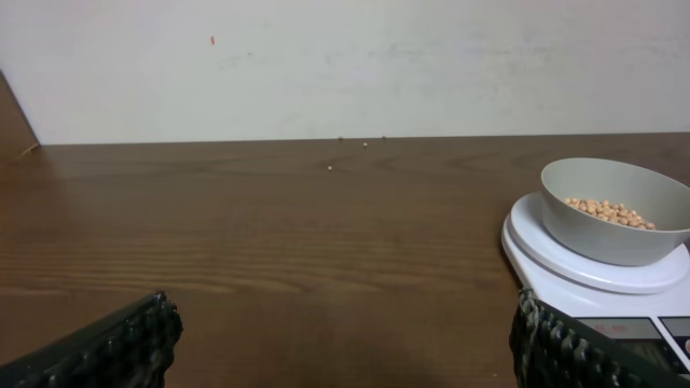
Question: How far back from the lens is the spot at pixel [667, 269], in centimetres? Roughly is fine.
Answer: 28 centimetres

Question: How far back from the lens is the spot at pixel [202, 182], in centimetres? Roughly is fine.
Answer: 49 centimetres

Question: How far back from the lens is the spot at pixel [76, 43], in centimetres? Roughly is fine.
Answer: 53 centimetres

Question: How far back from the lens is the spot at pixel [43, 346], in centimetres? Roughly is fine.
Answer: 27 centimetres

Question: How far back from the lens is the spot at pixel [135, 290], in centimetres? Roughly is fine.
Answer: 32 centimetres

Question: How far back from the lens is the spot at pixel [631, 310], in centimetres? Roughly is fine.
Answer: 26 centimetres

